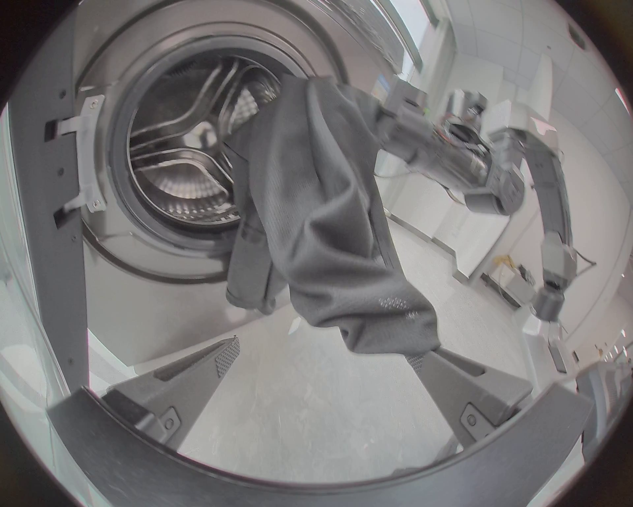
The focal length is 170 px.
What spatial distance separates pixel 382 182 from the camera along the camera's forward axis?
1753mm

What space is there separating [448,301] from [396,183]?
1.438 meters

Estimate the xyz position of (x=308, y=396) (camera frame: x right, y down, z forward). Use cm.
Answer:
(-2.0, 37.1, 36.1)

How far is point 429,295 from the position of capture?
3.198 ft

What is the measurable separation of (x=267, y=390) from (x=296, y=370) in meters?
0.097

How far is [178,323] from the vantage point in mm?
282

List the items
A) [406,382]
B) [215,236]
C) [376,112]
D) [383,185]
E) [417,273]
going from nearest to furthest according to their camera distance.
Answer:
[376,112] → [215,236] → [406,382] → [417,273] → [383,185]

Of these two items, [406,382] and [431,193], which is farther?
[431,193]

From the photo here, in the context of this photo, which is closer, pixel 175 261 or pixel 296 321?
pixel 175 261

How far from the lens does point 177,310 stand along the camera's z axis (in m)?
0.265

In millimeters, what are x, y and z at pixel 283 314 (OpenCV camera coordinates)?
(-109, 210, 559)

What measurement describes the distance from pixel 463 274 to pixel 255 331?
1.839 m

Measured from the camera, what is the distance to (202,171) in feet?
1.307

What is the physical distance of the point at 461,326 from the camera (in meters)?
0.792

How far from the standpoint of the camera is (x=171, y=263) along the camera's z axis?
0.727ft

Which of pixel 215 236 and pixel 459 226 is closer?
pixel 215 236

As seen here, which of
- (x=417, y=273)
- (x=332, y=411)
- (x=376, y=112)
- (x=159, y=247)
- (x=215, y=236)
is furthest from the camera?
(x=417, y=273)

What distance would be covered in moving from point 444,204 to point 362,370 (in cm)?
223.4

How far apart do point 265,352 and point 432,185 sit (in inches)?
96.34

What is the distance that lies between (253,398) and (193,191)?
571 millimetres

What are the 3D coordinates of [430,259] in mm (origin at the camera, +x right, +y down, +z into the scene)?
(1186, 68, 1566)

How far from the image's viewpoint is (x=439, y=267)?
148.1 cm

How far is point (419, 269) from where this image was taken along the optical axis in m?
1.260
